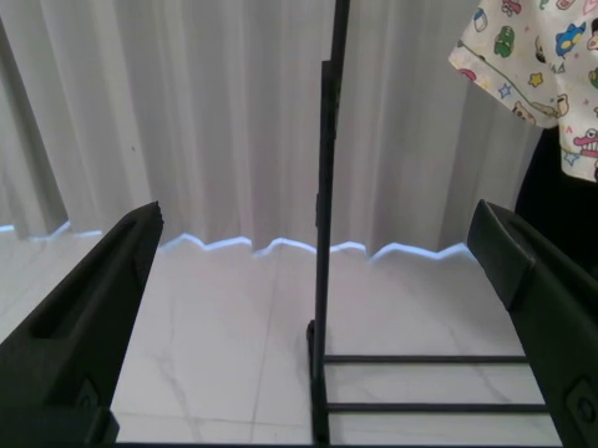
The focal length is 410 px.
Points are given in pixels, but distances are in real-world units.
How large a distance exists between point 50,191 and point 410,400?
1.382 meters

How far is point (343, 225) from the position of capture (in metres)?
1.466

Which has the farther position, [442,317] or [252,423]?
[442,317]

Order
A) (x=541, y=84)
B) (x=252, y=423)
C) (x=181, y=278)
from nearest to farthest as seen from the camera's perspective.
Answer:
(x=541, y=84), (x=252, y=423), (x=181, y=278)

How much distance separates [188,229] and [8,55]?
0.794 m

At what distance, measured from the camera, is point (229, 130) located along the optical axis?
1301mm

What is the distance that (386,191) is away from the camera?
138.7cm

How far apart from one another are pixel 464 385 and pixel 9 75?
1.610 m

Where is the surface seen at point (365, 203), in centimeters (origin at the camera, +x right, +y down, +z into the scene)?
(23.0, -7.1, 140.8)

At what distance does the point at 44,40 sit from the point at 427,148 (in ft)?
4.025

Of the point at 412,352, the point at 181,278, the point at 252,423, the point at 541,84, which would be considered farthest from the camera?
the point at 181,278

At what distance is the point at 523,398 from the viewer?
0.974m

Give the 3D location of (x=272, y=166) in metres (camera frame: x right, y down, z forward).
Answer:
(-0.090, -0.195, 1.364)

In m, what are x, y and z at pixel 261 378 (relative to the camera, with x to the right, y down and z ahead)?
(-0.092, 0.378, 0.981)

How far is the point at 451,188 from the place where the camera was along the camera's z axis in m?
1.380

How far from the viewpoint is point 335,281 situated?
132.5 cm

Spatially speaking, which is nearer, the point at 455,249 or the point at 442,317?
the point at 442,317

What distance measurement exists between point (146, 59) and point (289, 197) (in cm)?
62.9

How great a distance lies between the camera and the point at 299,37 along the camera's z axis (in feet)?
3.870

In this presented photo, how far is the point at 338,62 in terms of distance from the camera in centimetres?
60.6

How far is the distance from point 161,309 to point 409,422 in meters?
0.732

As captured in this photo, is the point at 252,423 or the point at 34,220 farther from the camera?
the point at 34,220

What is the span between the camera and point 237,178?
1374 millimetres
